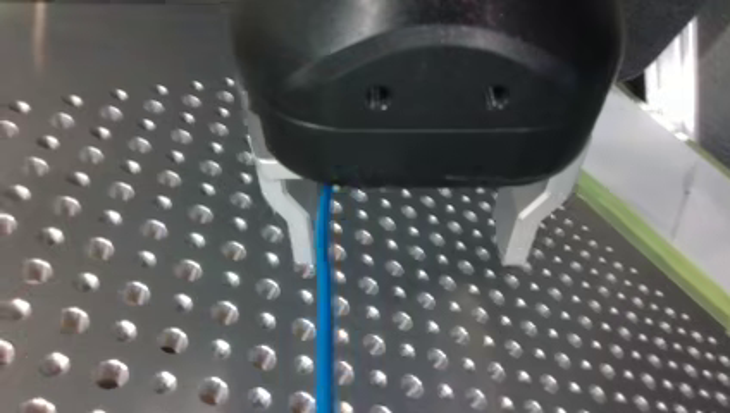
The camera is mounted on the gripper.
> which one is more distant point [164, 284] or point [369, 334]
Point [369, 334]
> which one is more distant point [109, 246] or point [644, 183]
Point [644, 183]
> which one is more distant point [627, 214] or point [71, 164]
Point [627, 214]
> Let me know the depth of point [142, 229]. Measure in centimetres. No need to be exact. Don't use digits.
Eighteen centimetres
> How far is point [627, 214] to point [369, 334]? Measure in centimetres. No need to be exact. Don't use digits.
Twenty-nine centimetres
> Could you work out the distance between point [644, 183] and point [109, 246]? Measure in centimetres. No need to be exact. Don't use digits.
Forty-six centimetres
